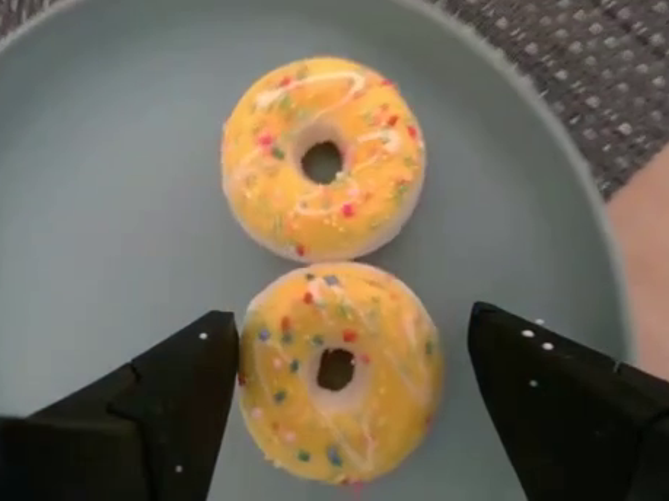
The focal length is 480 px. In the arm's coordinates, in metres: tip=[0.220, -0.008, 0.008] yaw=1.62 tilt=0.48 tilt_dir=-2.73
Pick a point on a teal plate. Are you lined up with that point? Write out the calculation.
Teal plate: at (31, 268)
Where the gripper would land: (355, 323)
Error right in the picture ≈ -0.087 m
Error up in the picture ≈ 0.012 m
Picture right, in the arm's axes = (cos(yaw), sin(yaw)) = (cos(1.62), sin(1.62)) = (-0.049, 0.999)
Picture up, in the arm's axes = (-sin(yaw), cos(yaw)) = (-0.999, -0.049)
Move = error right × picture right + error up × picture up = -0.087 × (-0.049, 0.999) + 0.012 × (-0.999, -0.049) = (-0.008, -0.088) m
Target = tip + move = (0.220, -0.008) + (-0.008, -0.088) = (0.212, -0.096) m
Length of the move = √((-0.008)² + (-0.088)²) = 0.088 m
Lined up (within 0.02 m)? 0.088 ≥ 0.02, so no
